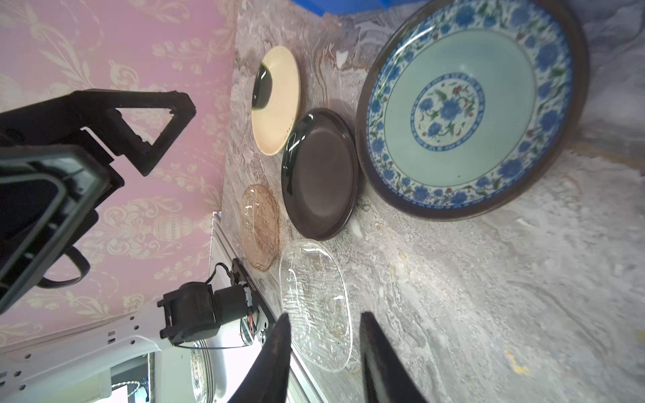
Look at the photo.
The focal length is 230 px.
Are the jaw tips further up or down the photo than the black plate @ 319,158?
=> Down
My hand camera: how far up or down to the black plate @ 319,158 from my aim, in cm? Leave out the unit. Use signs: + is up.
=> +0.3
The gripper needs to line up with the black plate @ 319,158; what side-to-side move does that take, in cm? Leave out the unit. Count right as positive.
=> -0.6
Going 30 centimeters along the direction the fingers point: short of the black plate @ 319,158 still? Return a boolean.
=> False
